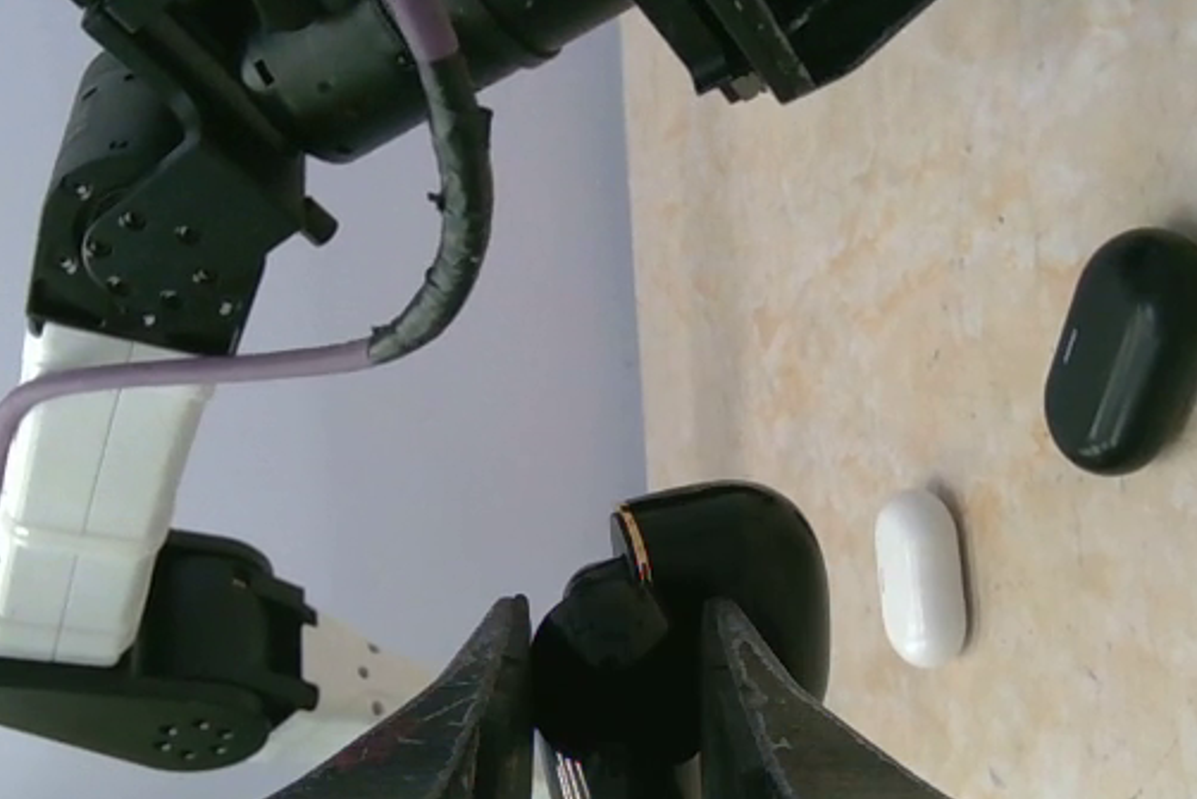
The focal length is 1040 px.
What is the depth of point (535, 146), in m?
0.890
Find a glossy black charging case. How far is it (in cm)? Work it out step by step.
Location: (1148, 308)
Edge pixels: (1094, 472), (1174, 232)
Size in pixels = sqrt((1174 - 1094)^2 + (472 - 232)^2) = 253 px
True size ≈ 6.4 cm
Depth = focal length * true size / size in pixels = 1040 * 6.4 / 253 = 26.3 cm
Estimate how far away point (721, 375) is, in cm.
66.4
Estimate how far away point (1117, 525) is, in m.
0.298
